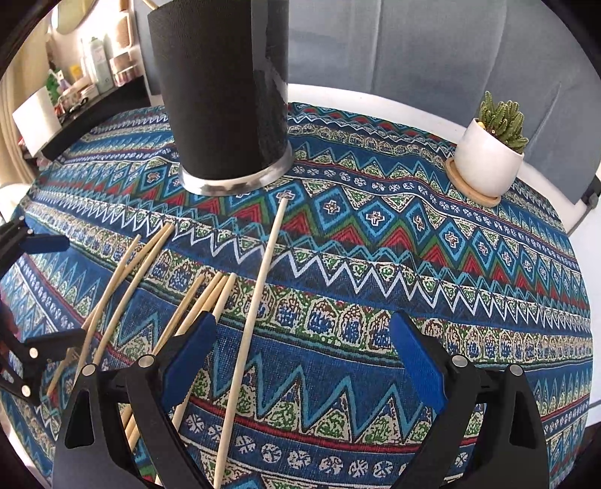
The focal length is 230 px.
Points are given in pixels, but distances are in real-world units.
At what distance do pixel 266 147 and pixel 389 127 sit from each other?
19.7 centimetres

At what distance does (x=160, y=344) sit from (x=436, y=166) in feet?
1.00

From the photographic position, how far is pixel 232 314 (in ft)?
0.41

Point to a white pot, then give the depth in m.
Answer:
(488,158), 0.156 m

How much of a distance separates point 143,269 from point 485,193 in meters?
0.32

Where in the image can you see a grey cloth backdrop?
[413, 49]

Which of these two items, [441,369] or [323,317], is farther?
[323,317]

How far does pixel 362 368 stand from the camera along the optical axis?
0.11 m

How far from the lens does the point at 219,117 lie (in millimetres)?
133

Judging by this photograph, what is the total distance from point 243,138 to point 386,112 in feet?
1.07

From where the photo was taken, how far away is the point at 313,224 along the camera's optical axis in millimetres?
164

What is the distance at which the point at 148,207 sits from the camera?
172 mm

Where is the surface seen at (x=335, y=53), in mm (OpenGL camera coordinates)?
(62, 340, -287)

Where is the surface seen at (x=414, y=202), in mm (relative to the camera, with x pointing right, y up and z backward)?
(94, 39, -169)

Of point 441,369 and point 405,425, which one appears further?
point 405,425

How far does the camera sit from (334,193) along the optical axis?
18.2 centimetres

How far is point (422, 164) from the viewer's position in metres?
0.21

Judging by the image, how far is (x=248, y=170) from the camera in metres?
0.18

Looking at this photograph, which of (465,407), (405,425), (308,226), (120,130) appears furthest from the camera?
(120,130)
